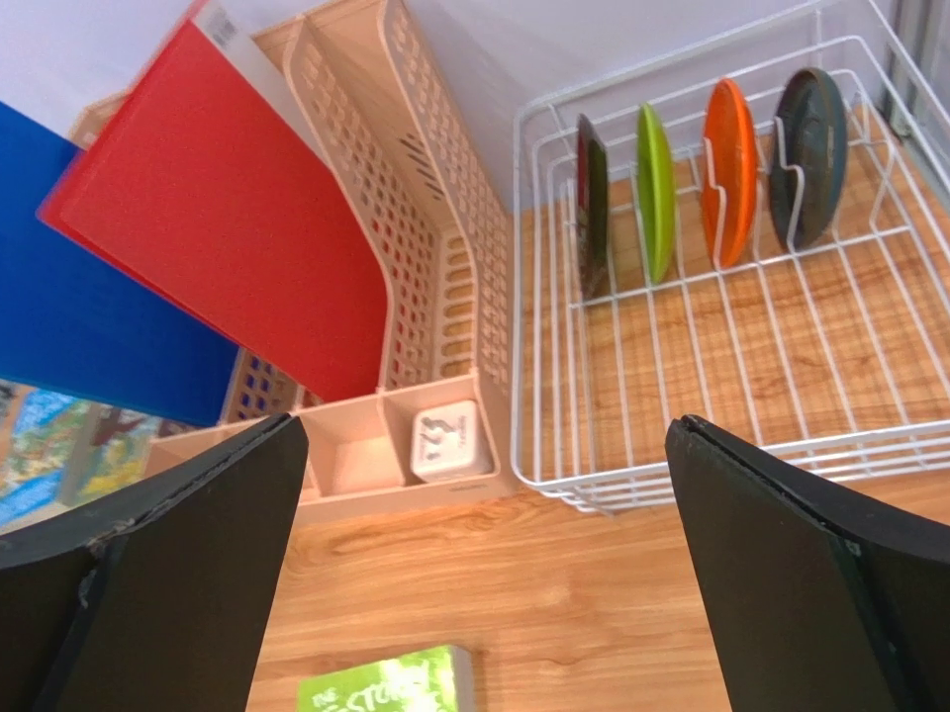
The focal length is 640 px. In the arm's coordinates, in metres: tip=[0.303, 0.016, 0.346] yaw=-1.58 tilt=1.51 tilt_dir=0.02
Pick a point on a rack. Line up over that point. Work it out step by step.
Rack: at (855, 349)
Spot straight below the gripper: (670, 671)
Error right in the picture ≈ 0.169 m
Error up in the picture ≈ 0.207 m
Picture right, in the arm's axes = (cos(yaw), sin(yaw)) = (cos(-1.58), sin(-1.58)) = (-0.009, -1.000)
Picture up, in the arm's axes = (-sin(yaw), cos(yaw)) = (1.000, -0.009)
Move = error right · picture right + error up · picture up = 0.169 · (-0.009, -1.000) + 0.207 · (1.000, -0.009) = (0.205, -0.171) m
Goal = tip + move = (0.303, 0.016) + (0.205, -0.171) = (0.508, -0.155) m
Distance to move = √(0.205² + (-0.171)²) = 0.267 m
Lined up before moving (within 0.02 m)? 0.267 ≥ 0.02, so no
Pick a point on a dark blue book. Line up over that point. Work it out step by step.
Dark blue book: at (15, 310)
Spot straight below the gripper: (670, 671)
Error right in the picture ≈ -0.370 m
Error up in the picture ≈ 0.201 m
Picture right, in the arm's axes = (cos(yaw), sin(yaw)) = (cos(-1.58), sin(-1.58)) = (-0.009, -1.000)
Picture up, in the arm's axes = (-sin(yaw), cos(yaw)) = (1.000, -0.009)
Move = error right · picture right + error up · picture up = -0.370 · (-0.009, -1.000) + 0.201 · (1.000, -0.009) = (0.204, 0.368) m
Goal = tip + move = (0.303, 0.016) + (0.204, 0.368) = (0.507, 0.384) m
Distance to move = √(0.204² + 0.368²) = 0.421 m
Lined up before moving (within 0.02 m)? 0.421 ≥ 0.02, so no
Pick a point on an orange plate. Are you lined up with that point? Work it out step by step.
Orange plate: at (727, 125)
Spot straight below the gripper: (670, 671)
Error right in the picture ≈ 0.116 m
Error up in the picture ≈ 0.346 m
Picture right, in the arm's axes = (cos(yaw), sin(yaw)) = (cos(-1.58), sin(-1.58)) = (-0.009, -1.000)
Picture up, in the arm's axes = (-sin(yaw), cos(yaw)) = (1.000, -0.009)
Move = error right · picture right + error up · picture up = 0.116 · (-0.009, -1.000) + 0.346 · (1.000, -0.009) = (0.345, -0.119) m
Goal = tip + move = (0.303, 0.016) + (0.345, -0.119) = (0.648, -0.103) m
Distance to move = √(0.345² + (-0.119)²) = 0.365 m
Lined up (within 0.02 m)? 0.365 ≥ 0.02, so no
